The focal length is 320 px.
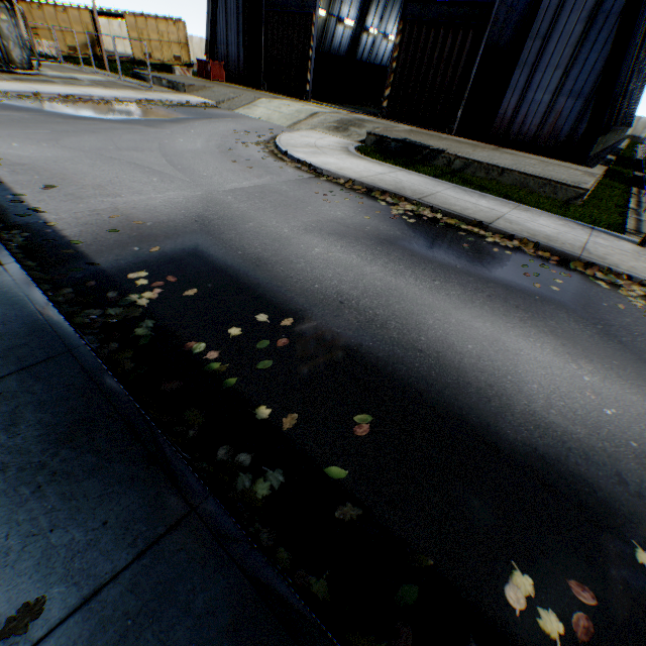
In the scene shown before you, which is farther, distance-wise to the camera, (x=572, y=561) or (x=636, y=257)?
(x=636, y=257)

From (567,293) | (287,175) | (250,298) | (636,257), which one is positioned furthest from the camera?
(287,175)

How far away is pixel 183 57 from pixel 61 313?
40251mm

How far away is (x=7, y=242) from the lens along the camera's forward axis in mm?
4316

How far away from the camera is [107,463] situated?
210 cm

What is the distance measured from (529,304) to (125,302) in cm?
562

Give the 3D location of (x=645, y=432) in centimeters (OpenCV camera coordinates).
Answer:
(322, 109, 323)

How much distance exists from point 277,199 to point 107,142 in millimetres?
5889

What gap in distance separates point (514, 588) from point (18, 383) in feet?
12.4

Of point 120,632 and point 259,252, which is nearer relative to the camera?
point 120,632

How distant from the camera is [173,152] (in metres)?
9.27

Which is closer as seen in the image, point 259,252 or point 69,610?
point 69,610

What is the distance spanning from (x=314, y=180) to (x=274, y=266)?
17.2 feet

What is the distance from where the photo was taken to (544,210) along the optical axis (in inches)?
366

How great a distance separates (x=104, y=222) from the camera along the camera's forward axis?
524cm

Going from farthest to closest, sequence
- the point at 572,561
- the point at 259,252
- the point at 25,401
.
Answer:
the point at 259,252
the point at 25,401
the point at 572,561

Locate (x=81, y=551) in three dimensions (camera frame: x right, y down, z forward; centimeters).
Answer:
(-129, 122, 173)

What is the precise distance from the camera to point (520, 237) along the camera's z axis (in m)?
6.96

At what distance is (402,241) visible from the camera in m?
6.32

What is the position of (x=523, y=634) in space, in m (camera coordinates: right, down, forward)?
(1.16, 1.80, 1.86)

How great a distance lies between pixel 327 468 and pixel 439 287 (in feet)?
11.7

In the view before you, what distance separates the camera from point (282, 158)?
34.6 feet

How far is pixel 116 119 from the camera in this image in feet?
39.1
